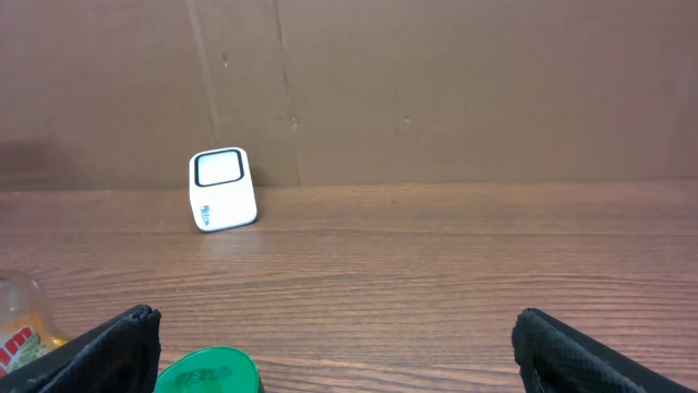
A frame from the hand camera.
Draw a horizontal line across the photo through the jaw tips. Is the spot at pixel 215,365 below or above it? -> below
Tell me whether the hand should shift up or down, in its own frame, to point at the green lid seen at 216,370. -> down
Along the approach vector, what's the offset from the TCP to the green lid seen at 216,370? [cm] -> 7.3
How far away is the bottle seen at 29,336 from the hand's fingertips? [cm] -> 24.9
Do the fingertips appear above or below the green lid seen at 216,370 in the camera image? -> above
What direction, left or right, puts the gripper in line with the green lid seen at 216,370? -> left
